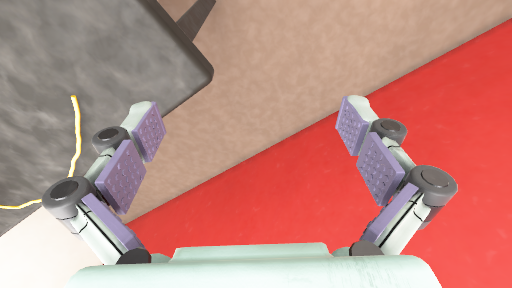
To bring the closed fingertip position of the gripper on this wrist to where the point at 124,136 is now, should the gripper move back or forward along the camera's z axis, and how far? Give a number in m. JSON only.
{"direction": "back", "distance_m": 0.033}

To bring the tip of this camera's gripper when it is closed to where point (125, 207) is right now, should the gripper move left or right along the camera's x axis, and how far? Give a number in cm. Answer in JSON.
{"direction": "left", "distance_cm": 5.3}

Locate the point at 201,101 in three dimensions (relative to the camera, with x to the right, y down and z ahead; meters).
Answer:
(-0.298, -0.233, 1.252)

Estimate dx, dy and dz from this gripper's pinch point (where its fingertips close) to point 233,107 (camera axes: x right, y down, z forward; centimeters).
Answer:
(-12.3, -18.6, 114.4)

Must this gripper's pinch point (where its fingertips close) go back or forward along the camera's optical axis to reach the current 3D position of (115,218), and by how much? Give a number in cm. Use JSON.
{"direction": "back", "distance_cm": 6.5}

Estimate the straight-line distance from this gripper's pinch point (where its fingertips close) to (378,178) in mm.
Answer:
77

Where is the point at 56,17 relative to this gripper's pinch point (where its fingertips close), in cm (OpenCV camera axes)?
(-29.5, -17.1, 20.4)

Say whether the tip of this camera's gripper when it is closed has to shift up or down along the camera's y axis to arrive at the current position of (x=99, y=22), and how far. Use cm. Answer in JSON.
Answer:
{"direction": "up", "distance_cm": 16.7}

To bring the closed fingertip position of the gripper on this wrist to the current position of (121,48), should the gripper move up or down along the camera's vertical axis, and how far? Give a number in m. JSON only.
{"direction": "up", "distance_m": 0.138}

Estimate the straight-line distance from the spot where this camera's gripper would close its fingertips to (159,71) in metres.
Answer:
0.329

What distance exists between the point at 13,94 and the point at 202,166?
1.187 m

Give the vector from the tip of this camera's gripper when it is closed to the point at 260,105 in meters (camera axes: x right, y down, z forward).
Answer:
(0.028, -0.197, 1.140)

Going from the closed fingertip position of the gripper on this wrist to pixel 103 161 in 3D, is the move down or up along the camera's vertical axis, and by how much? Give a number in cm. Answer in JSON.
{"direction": "down", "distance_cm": 2.5}

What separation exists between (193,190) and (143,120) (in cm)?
166.9

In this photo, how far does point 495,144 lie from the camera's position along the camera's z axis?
75.5 centimetres

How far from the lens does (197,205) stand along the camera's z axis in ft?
5.064

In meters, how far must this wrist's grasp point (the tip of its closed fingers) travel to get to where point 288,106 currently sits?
1.180

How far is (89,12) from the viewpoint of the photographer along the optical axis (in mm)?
340

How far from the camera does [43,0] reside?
32.9 cm

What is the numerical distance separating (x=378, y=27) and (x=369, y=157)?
118.2 cm
